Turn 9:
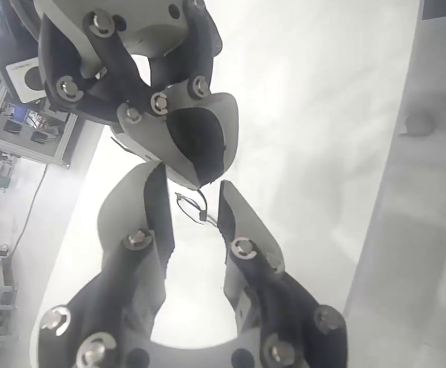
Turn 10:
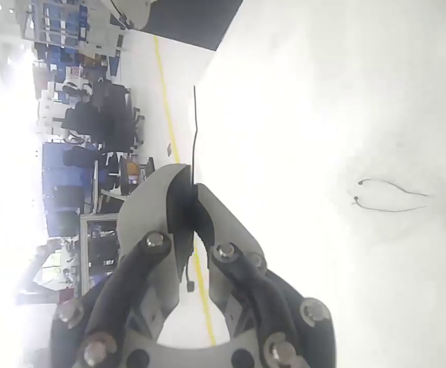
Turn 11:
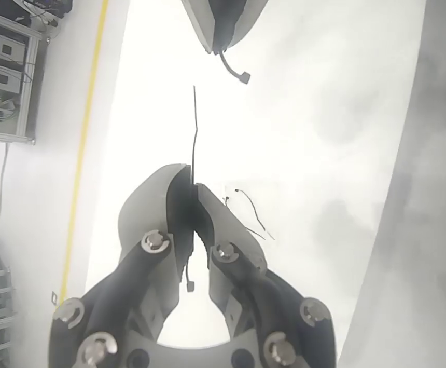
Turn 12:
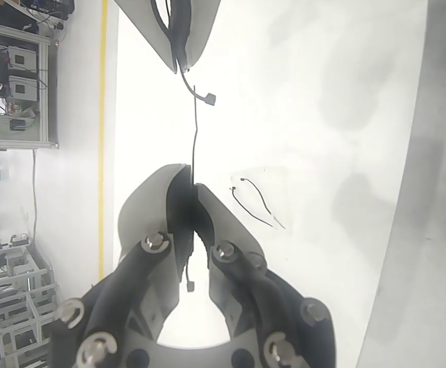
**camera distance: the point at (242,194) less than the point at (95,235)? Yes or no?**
Yes.

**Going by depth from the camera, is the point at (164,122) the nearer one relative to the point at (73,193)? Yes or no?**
Yes.

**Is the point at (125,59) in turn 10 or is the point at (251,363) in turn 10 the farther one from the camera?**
The point at (125,59) in turn 10.

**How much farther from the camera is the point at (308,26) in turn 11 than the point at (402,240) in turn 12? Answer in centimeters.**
8.5 cm.

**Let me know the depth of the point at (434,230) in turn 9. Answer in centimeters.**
67.5 cm.

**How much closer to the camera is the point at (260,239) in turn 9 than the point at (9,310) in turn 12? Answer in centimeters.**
280.5 cm.

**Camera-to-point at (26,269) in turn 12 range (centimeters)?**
328.9 cm.

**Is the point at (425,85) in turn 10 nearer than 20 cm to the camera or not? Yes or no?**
No.

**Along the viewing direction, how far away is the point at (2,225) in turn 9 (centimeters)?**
452.6 cm.

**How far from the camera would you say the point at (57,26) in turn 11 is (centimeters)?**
245.9 cm.

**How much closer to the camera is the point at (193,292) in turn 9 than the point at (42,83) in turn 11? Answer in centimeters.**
234.5 cm.

